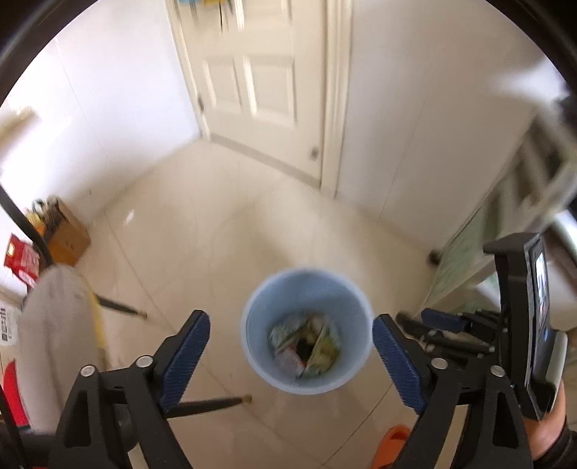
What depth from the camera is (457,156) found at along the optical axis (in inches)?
18.09

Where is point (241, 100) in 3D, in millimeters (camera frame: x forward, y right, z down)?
(903, -210, -600)

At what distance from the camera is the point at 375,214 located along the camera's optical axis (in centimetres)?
84.4

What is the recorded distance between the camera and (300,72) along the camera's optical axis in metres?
0.618

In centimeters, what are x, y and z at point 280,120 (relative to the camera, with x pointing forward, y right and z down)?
(84.7, -3.3, -45.1)

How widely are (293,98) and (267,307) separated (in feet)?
2.229

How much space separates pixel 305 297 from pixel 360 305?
15.7 cm

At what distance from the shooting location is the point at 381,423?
1.451 feet

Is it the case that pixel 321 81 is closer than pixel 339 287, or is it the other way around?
pixel 339 287

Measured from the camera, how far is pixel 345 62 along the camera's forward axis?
484 millimetres

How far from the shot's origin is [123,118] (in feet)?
2.907

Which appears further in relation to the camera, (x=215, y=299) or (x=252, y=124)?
(x=252, y=124)

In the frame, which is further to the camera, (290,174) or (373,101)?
(290,174)

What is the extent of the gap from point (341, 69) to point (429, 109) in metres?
0.253

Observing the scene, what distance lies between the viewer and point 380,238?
2.602ft

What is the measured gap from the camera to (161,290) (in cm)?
71.7

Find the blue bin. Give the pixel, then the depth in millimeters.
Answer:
(307,329), 592 millimeters

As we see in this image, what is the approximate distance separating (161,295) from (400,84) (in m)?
0.958
